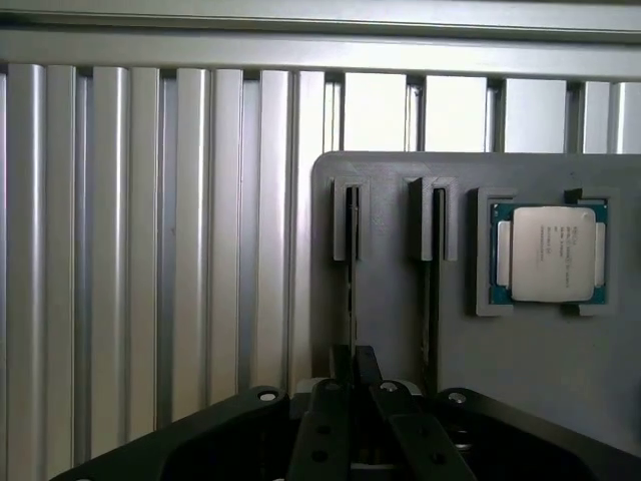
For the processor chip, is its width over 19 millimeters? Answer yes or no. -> yes
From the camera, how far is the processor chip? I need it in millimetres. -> Approximately 171 millimeters.
